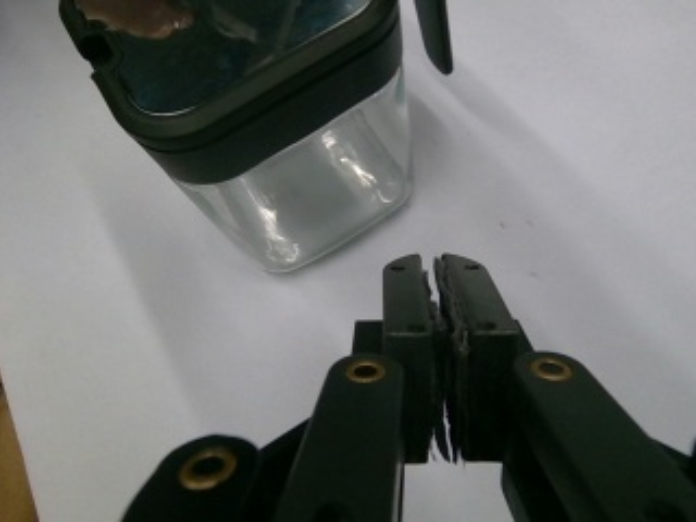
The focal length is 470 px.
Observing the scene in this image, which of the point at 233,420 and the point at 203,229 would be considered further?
the point at 203,229

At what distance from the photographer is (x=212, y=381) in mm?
171

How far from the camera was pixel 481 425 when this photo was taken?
7.1 cm

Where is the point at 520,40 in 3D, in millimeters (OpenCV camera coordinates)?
(79, -101, 208)

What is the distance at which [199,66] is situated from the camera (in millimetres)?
111

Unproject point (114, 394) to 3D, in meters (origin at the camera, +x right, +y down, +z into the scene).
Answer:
(-0.083, 0.048, 0.176)

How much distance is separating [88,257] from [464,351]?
17.9cm

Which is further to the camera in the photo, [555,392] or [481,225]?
[481,225]

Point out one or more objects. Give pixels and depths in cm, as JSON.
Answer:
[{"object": "jar", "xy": [266, 120], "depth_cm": 10.9}]

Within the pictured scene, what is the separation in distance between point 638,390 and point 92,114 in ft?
0.843

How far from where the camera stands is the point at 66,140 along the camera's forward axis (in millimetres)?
229

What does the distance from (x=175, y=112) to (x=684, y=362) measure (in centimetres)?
16.6

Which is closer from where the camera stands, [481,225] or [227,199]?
[227,199]

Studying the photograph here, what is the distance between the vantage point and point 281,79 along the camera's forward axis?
0.106 m

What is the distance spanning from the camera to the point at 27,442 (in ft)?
0.570

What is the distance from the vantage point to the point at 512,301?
0.163 metres

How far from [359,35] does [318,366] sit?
10.7 centimetres

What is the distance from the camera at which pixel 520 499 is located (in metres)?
0.062
